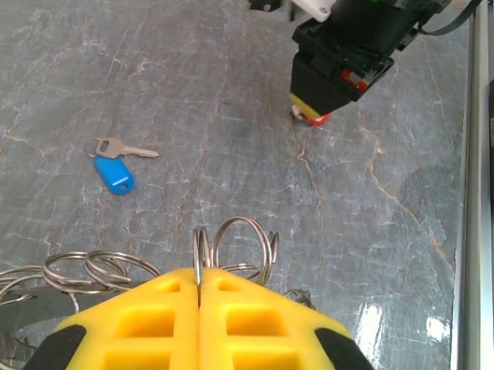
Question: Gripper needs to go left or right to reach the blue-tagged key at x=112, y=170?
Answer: Left.

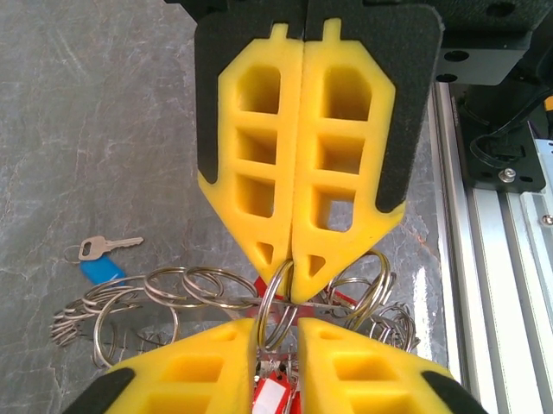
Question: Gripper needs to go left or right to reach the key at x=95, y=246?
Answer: Left.

